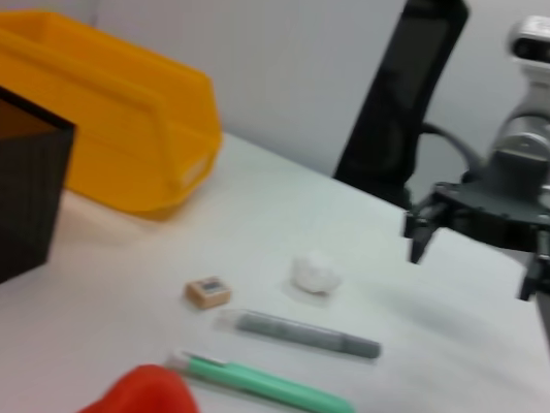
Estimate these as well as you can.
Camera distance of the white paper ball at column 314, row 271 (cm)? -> roughly 54.0 centimeters
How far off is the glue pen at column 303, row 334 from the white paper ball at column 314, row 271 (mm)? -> roughly 81 millimeters
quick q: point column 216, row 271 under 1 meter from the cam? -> yes
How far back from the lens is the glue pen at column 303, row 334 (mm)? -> roughly 470 millimeters
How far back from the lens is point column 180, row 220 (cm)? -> roughly 59.0 centimeters
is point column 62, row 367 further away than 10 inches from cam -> yes
